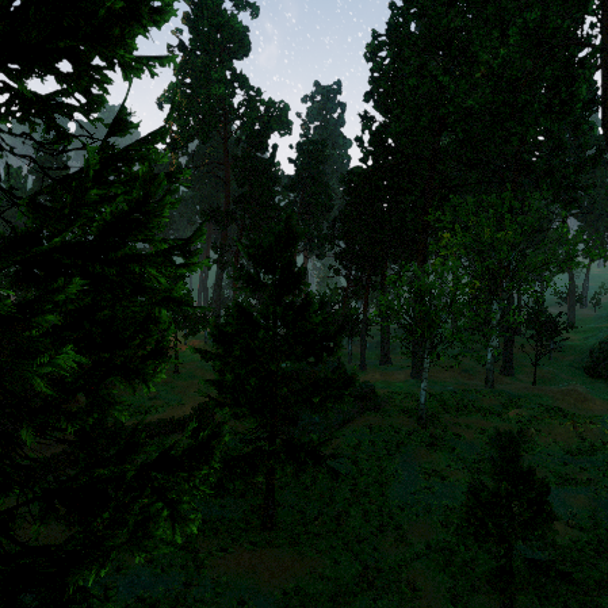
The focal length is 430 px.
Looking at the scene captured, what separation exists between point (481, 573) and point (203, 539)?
1120cm

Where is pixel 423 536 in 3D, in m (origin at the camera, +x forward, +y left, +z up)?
(18.97, -5.03, -10.02)

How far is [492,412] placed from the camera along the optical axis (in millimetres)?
32603

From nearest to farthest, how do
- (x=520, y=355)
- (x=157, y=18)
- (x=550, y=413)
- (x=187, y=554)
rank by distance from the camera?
1. (x=157, y=18)
2. (x=187, y=554)
3. (x=550, y=413)
4. (x=520, y=355)

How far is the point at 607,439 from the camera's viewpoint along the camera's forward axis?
26979 mm

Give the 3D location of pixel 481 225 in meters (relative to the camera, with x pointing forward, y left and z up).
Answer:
(35.49, -13.77, 6.17)

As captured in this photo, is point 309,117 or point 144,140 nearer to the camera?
point 144,140

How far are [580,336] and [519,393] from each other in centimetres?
3304

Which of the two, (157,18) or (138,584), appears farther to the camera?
(138,584)

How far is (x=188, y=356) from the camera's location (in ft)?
177

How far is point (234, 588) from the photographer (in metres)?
16.3

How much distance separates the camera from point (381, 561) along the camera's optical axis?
1792 cm

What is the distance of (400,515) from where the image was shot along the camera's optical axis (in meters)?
20.4

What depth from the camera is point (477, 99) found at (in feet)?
117

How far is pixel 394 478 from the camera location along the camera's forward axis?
22918 mm

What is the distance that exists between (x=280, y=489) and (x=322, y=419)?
772 cm

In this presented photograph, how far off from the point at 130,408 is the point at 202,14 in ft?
186

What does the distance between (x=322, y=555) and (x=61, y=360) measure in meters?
18.1

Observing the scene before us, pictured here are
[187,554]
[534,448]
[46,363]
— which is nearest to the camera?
[46,363]

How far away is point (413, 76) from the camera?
38.3 meters

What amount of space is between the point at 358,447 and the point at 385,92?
37724mm

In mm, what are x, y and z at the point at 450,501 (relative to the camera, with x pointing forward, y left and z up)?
(20708, -6714, -9225)

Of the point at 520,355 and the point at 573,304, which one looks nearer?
the point at 520,355
